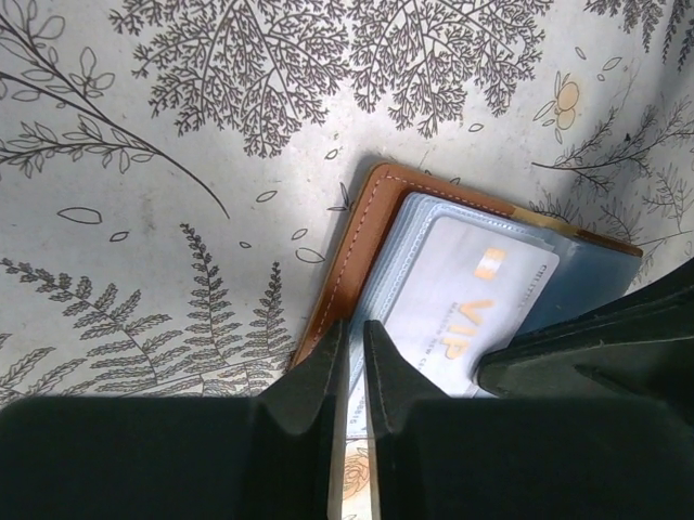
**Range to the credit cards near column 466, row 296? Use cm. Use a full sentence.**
Seen from the camera, the credit cards near column 466, row 296 lies at a depth of 15.9 cm.

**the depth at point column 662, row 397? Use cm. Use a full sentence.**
Point column 662, row 397 lies at roughly 15.7 cm from the camera.

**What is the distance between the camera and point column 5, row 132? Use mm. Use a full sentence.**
From the viewpoint of this photo, point column 5, row 132 is 96 mm away.

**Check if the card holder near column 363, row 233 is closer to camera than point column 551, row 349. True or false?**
True.

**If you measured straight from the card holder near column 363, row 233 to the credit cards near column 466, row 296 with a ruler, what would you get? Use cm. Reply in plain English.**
Straight-line distance, the card holder near column 363, row 233 to the credit cards near column 466, row 296: 4.6 cm.

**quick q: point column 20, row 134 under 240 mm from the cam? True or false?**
True.

